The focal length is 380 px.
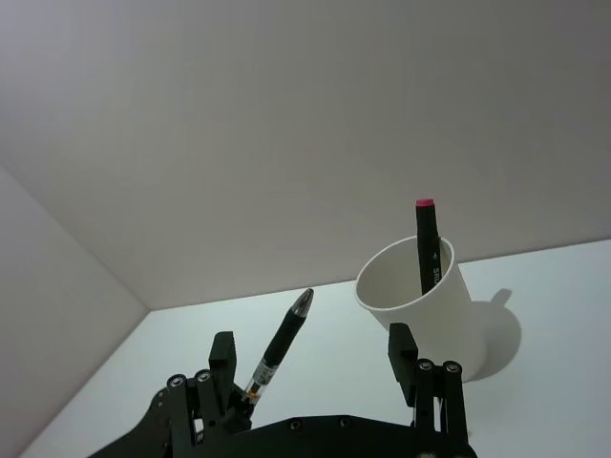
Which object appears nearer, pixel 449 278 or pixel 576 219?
pixel 449 278

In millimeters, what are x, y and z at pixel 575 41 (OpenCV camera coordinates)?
(199, -138, 273)

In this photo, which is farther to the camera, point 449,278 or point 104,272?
point 104,272

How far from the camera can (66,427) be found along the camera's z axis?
72.1cm

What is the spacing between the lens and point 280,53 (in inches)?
14.70

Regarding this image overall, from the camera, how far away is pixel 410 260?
34.1 cm

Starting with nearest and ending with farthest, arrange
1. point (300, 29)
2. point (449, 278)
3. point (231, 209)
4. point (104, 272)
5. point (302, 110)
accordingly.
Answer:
point (449, 278) < point (300, 29) < point (302, 110) < point (231, 209) < point (104, 272)

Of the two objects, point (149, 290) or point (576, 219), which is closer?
point (576, 219)

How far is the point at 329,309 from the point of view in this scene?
20.91 inches

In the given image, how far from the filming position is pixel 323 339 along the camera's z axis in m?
0.495

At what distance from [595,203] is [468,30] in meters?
0.195

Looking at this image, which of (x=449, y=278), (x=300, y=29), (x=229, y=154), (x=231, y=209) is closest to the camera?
(x=449, y=278)

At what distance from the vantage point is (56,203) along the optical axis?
2.548ft

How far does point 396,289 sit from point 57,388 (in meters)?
0.707

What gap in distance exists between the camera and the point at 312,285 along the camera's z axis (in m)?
0.592

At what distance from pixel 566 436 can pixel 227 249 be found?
49.1 cm

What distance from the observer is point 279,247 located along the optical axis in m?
0.569

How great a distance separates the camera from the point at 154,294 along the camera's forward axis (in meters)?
0.864

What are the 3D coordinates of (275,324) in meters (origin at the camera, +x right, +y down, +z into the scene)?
(-0.042, 0.144, 0.568)

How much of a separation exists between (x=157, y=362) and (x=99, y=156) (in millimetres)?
381

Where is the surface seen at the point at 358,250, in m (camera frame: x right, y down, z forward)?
(0.074, 0.028, 0.505)

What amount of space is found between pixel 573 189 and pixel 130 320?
81.8 centimetres

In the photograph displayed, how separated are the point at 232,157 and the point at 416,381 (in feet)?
1.315
